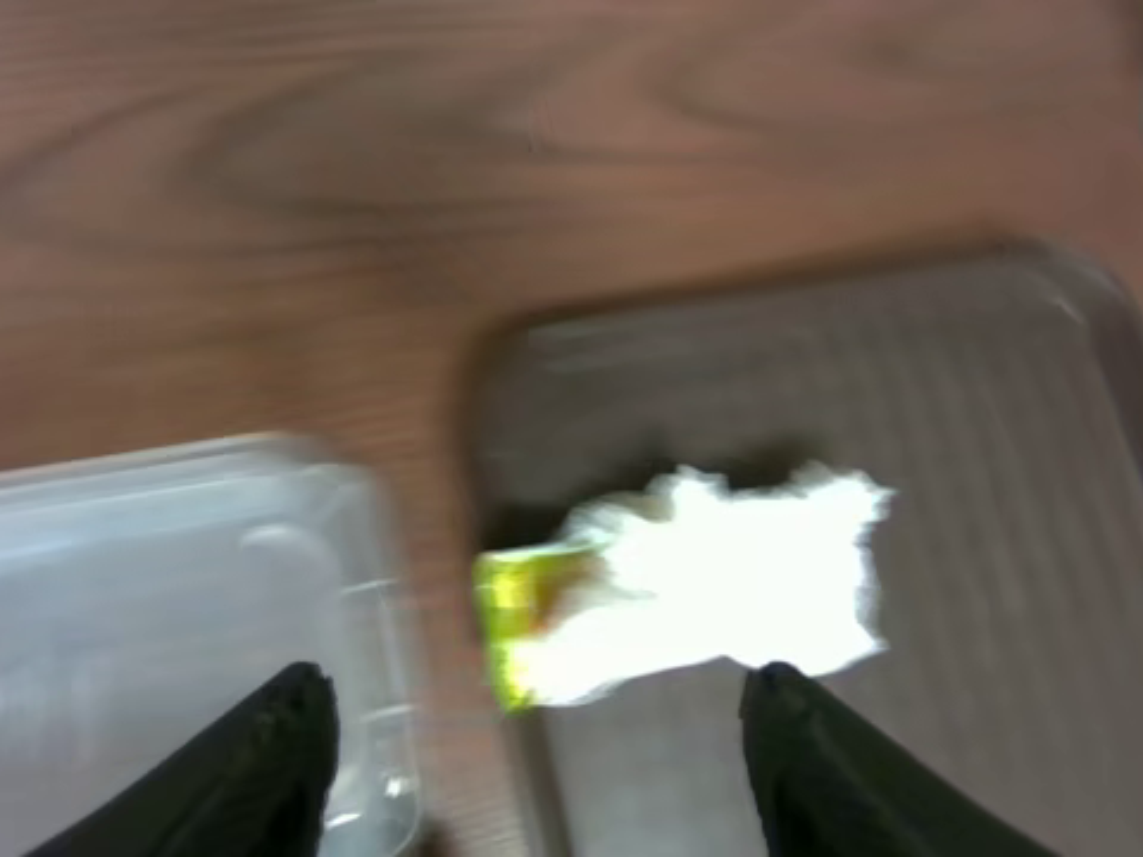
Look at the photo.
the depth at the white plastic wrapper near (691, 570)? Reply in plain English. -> The depth of the white plastic wrapper near (691, 570) is 11.6 inches.
